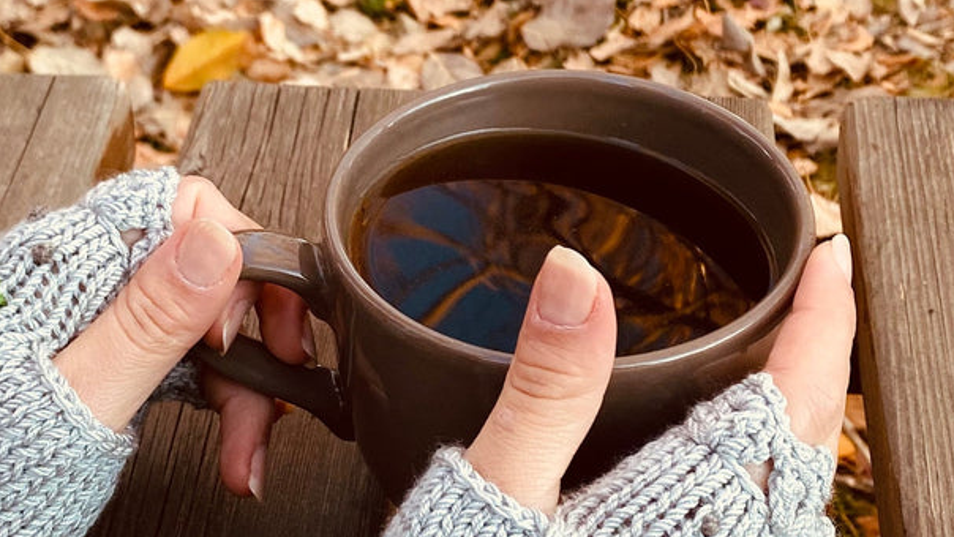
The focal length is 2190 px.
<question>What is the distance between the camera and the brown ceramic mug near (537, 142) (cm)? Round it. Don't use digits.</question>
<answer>Forty-nine centimetres.</answer>
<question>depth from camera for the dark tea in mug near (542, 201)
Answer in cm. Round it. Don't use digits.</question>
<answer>Forty-nine centimetres.</answer>
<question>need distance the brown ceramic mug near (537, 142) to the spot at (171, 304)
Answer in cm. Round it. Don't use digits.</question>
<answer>Nine centimetres.</answer>
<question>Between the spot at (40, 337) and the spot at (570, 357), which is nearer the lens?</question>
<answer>The spot at (570, 357).</answer>
